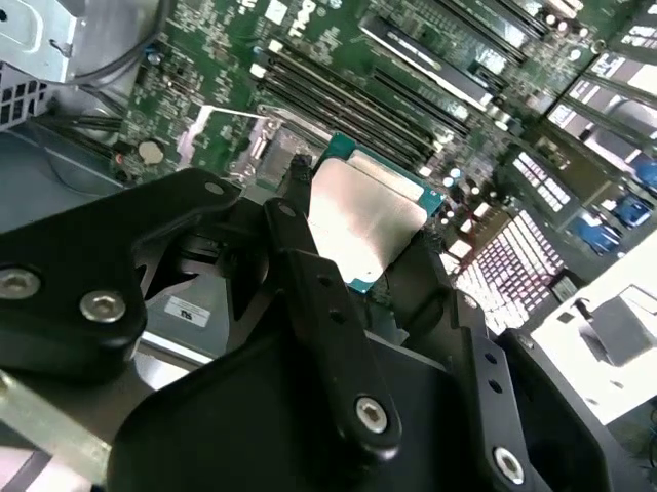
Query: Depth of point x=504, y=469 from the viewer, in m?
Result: About 0.064 metres.
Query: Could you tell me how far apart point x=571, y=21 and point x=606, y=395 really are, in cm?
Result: About 46.2 centimetres.
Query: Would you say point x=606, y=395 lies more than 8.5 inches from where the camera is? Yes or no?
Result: Yes.
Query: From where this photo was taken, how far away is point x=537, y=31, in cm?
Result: About 28.1 centimetres.
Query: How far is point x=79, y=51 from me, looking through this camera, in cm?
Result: About 23.6 centimetres.
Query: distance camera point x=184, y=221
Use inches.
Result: About 3.6 inches.
